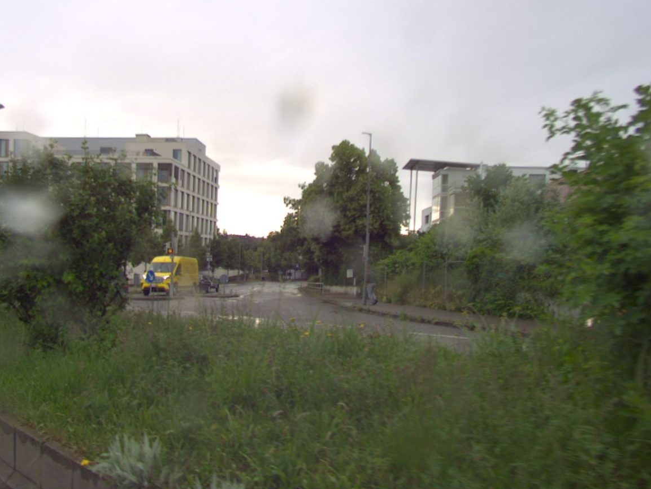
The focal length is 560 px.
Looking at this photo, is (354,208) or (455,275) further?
(354,208)

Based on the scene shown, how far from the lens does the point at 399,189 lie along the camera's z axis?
45963 millimetres

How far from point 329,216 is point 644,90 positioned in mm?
36753

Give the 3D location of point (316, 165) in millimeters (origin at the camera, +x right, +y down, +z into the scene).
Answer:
(-741, -5938, 44228)

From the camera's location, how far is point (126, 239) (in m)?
6.00

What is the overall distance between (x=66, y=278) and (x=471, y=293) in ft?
53.7

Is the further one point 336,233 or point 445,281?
point 336,233

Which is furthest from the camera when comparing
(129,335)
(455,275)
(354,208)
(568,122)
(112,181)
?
(354,208)

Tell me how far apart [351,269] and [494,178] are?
93.0 feet

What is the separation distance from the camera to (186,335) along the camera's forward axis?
270 inches

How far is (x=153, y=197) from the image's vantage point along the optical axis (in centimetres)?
565

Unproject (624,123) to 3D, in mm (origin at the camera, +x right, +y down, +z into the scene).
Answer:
(1513, -600, 3160)

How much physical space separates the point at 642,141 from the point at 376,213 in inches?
1478

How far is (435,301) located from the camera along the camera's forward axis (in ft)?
73.5

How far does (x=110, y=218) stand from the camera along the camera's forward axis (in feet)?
19.0

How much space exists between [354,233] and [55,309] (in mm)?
35599

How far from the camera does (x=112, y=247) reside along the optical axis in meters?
5.39

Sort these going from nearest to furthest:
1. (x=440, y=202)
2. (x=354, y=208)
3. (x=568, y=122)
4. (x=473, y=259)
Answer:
1. (x=568, y=122)
2. (x=473, y=259)
3. (x=354, y=208)
4. (x=440, y=202)

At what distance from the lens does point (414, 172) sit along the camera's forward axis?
79895mm

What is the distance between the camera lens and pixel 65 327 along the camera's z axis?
5394 mm

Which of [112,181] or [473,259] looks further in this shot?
[473,259]

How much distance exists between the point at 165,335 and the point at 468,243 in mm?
15351

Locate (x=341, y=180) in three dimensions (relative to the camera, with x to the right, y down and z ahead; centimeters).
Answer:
(104, -453, 4199)
